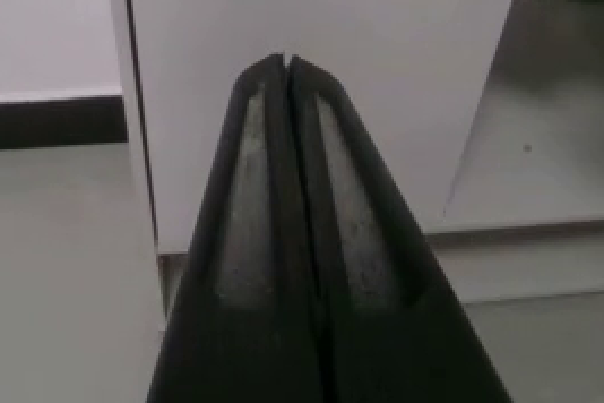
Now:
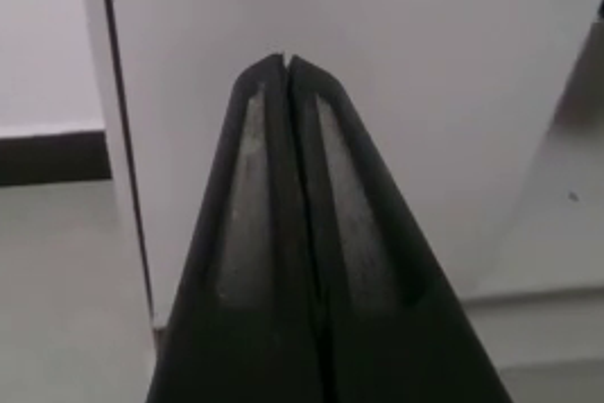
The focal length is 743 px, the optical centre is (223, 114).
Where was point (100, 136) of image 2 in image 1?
[118, 101]
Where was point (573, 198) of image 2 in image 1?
[526, 147]
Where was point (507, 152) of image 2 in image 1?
[456, 93]
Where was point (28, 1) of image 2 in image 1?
out of view
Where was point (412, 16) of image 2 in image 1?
out of view
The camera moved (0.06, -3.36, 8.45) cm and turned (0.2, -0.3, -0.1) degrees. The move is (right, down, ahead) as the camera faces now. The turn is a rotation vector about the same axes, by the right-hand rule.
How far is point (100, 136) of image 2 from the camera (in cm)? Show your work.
Same point in image 1: (118, 101)
Lens distortion: small
With the camera's turn undone = (118, 101) rotated by (-0.2, 0.3, 0.1) degrees = (122, 103)
Disparity in y = 103 - 136 = -33 px
Pixels from centre = 103 - 114 = -11 px
Depth = (focal length * move down - pixels from centre * move ahead) / disparity = (743 * (-3.36) - (-11) * 8.45) / (-33) = (-2496.48 - (-92.95)) / (-33) = -2403.53 / (-33) = 72.8 cm
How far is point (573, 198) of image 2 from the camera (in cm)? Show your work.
Same point in image 1: (526, 147)
Lens distortion: small
With the camera's turn undone = (526, 147) rotated by (-0.2, 0.3, 0.1) degrees = (531, 150)
Disparity in y = 150 - 198 = -48 px
Pixels from centre = 150 - 114 = 36 px
Depth = (focal length * move down - pixels from centre * move ahead) / disparity = (743 * (-3.36) - 36 * 8.45) / (-48) = (-2496.48 - 304.2) / (-48) = -2800.68 / (-48) = 58.3 cm
